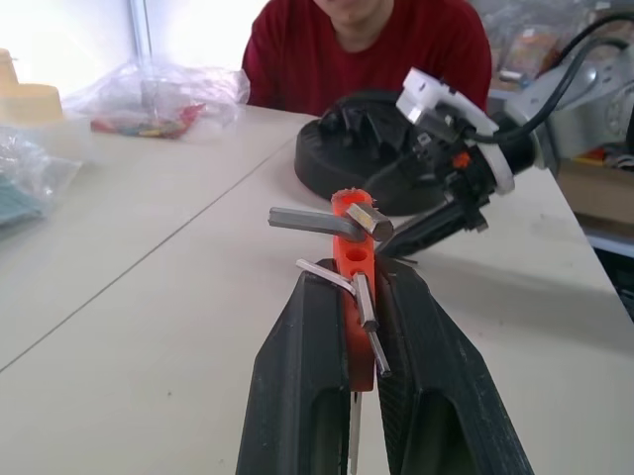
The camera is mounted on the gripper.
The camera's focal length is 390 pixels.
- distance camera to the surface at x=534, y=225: 17 in
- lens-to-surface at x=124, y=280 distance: 12 in
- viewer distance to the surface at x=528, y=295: 12 in
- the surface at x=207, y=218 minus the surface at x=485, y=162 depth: 5 in
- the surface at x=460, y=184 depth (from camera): 11 in
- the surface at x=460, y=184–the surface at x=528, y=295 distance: 5 in
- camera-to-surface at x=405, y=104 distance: 10 in
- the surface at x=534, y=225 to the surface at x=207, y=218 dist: 14 in
